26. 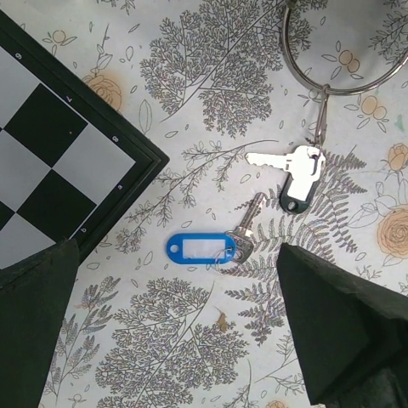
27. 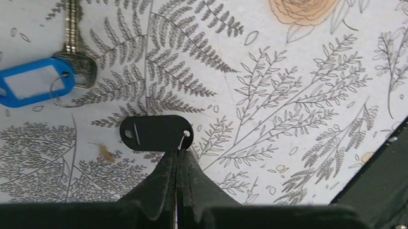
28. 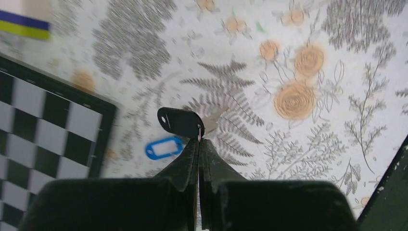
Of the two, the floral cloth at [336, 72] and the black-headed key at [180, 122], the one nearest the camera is the black-headed key.
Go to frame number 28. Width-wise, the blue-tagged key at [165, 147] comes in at 2.3cm.
